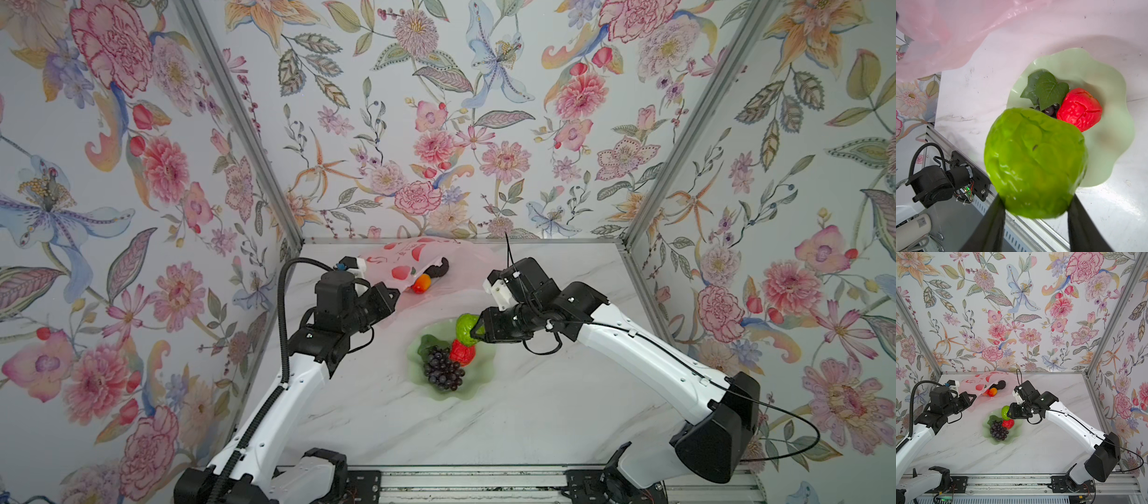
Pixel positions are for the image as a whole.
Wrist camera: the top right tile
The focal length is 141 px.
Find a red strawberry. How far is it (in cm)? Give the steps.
Location: (1079, 108)
Edges: (1063, 100), (1099, 120)
Span in the image = √((1099 - 1063)² + (120 - 100)²) = 41 px
Actual span ≈ 6.7 cm
Distance = focal length · actual span / span in the image = 141 · 6.7 / 41 = 23.0 cm
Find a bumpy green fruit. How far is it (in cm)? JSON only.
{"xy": [1034, 163], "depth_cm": 7.1}
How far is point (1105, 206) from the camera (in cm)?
26.6
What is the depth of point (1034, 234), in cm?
35.0
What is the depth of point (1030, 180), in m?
0.070
